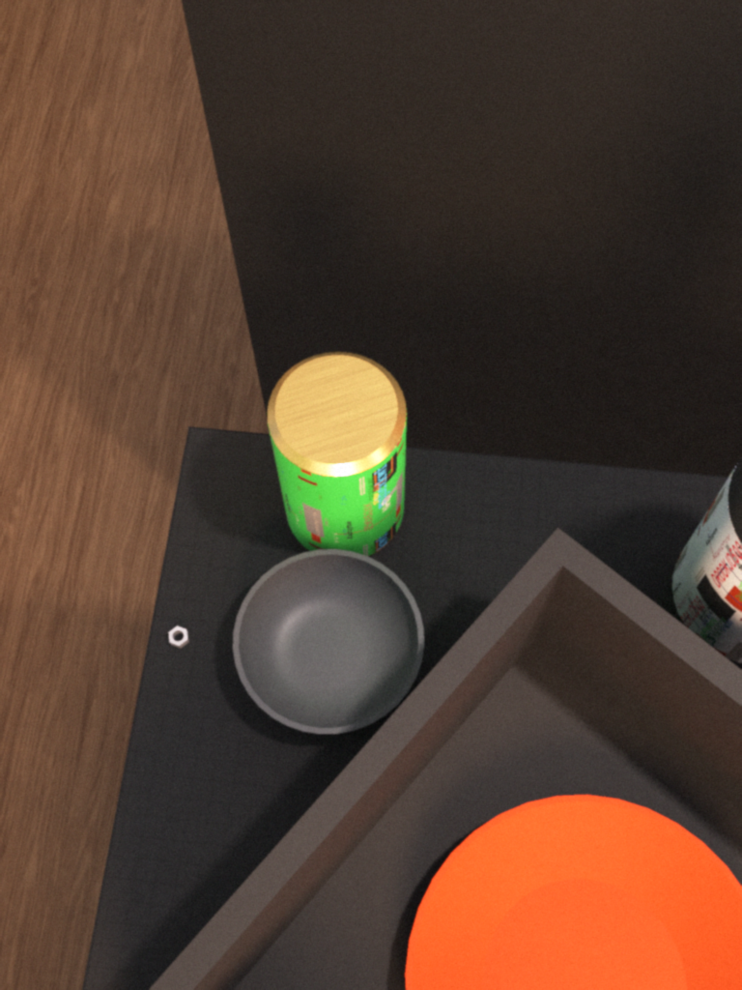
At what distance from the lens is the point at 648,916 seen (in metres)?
0.58

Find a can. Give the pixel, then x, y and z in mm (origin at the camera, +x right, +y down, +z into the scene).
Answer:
(340, 451), at (-14, -20, 561)

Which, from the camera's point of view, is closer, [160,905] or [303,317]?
[160,905]

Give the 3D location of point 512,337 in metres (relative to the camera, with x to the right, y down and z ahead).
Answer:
(0.106, -0.118, 0.907)

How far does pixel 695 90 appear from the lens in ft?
2.14

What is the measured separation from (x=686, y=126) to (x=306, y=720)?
1.279 feet

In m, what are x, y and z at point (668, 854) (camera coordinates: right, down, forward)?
(0.143, 0.173, 0.584)

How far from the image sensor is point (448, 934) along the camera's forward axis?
1.880 feet

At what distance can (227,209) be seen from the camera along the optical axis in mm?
798

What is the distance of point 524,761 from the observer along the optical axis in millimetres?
619

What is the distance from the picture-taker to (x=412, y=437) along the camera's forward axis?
1080 mm

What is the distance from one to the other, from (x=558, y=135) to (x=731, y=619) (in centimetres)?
30.4

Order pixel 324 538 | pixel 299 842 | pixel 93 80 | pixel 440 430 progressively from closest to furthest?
pixel 299 842, pixel 324 538, pixel 440 430, pixel 93 80

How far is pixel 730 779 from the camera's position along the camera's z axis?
587 millimetres

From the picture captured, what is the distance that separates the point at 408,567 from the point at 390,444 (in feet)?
0.40

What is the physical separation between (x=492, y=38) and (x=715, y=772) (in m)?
0.39

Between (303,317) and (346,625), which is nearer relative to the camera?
(346,625)

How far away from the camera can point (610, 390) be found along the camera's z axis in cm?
96.3
